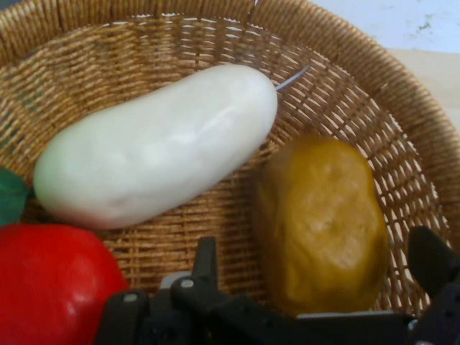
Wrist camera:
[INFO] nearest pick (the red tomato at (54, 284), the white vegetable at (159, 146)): The red tomato.
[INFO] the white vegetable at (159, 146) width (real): 0.06 metres.
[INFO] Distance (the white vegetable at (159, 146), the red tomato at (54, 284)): 0.07 metres.
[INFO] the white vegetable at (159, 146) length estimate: 0.13 metres.
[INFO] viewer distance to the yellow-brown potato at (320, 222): 0.19 metres.
